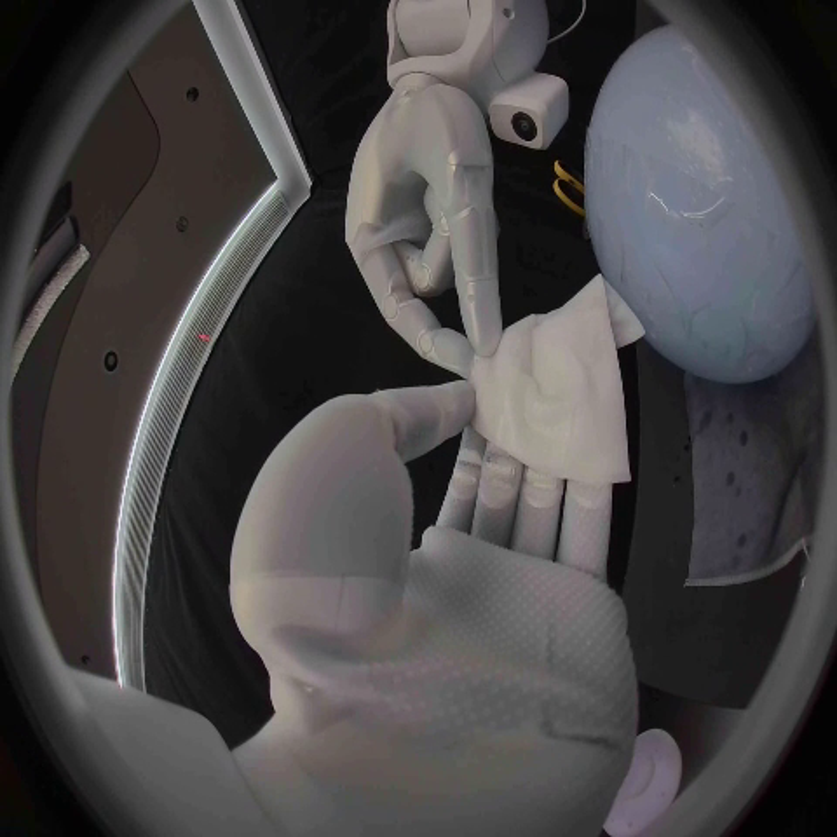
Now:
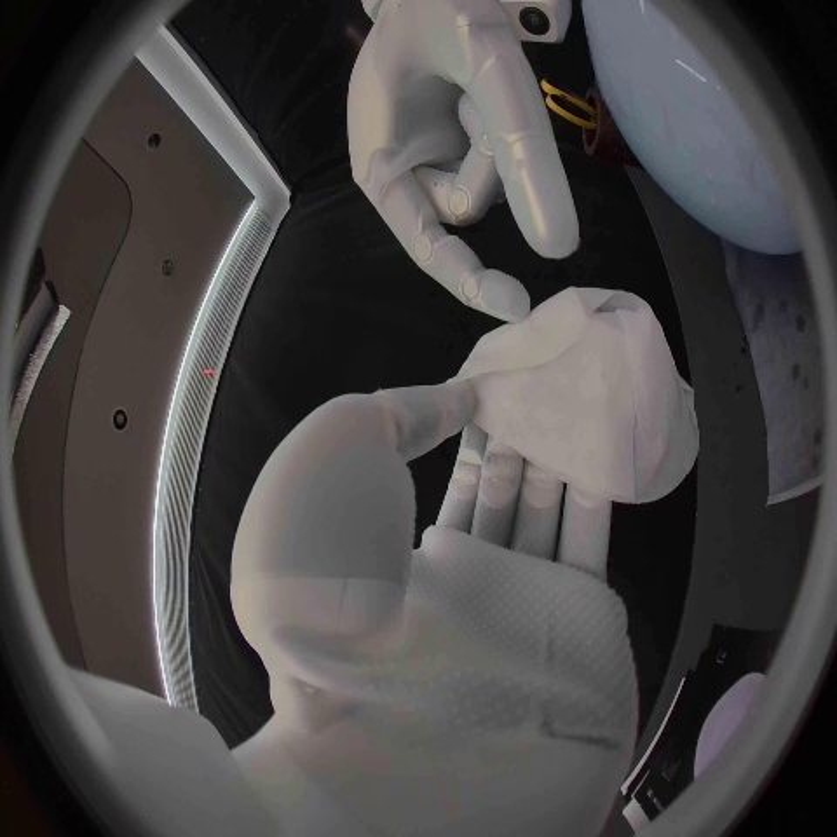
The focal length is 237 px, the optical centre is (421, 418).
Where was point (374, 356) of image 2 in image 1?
[364, 367]
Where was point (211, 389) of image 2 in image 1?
[204, 355]
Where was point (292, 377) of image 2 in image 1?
[284, 366]
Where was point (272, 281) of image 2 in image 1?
[280, 266]
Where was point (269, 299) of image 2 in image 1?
[274, 282]
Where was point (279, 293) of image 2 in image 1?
[285, 280]
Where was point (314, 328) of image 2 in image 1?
[313, 325]
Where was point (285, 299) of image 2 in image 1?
[289, 287]
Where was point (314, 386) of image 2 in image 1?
[305, 380]
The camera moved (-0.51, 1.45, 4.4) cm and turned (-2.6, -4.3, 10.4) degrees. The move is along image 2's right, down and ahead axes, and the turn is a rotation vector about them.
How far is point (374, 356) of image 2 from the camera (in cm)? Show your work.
In image 1: (364, 367)
Lens distortion: too large to triangulate
Depth by eye: about 65.6 cm
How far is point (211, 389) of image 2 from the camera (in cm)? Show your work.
In image 1: (204, 355)
Lens distortion: too large to triangulate
Depth by eye: about 92.8 cm
